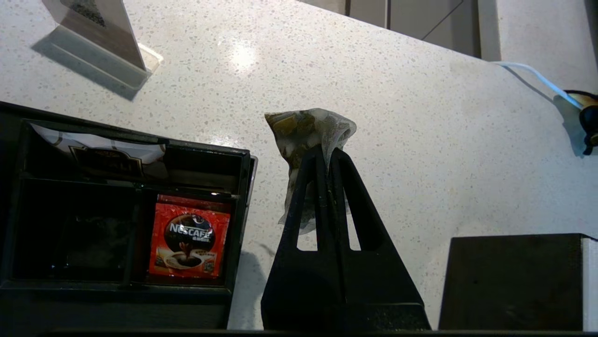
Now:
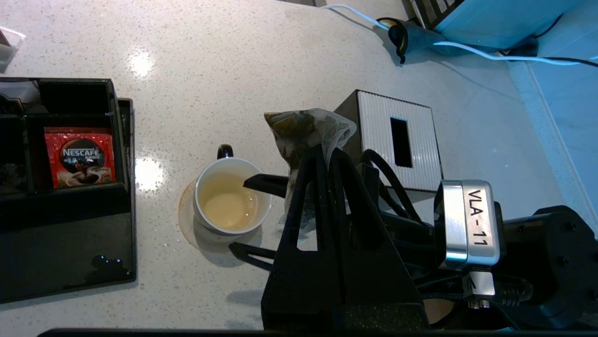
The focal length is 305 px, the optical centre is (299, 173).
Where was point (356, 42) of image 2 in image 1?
[529, 116]
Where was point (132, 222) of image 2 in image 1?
[225, 323]
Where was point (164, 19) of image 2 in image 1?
[311, 55]
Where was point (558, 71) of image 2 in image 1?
out of view
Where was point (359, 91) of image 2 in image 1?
[585, 238]
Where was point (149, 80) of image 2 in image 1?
hidden
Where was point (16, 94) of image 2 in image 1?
[139, 155]
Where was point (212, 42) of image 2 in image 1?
[360, 92]
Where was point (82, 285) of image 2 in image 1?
out of view
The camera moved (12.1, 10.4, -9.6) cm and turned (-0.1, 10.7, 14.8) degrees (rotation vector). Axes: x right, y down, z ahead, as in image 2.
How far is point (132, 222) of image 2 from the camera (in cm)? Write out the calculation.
Same point in image 1: (225, 323)
Lens distortion: small
With the camera's turn undone = (225, 323) rotated by (0.1, -10.7, -14.8) degrees = (206, 352)
Parallax in y = 352 − 222 = 130 px
Pixels from centre = 352 − 173 = 179 px
Depth = (focal length × move down − pixels from centre × move ahead) / parallax = (305 × 10.4 − 179 × (-9.6)) / 130 = (3172 − (-1718.4)) / 130 = 4890.4 / 130 = 37.6 cm
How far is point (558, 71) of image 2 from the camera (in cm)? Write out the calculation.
Same point in image 1: out of view, so can't triangulate
Depth ≈ 76.3 cm
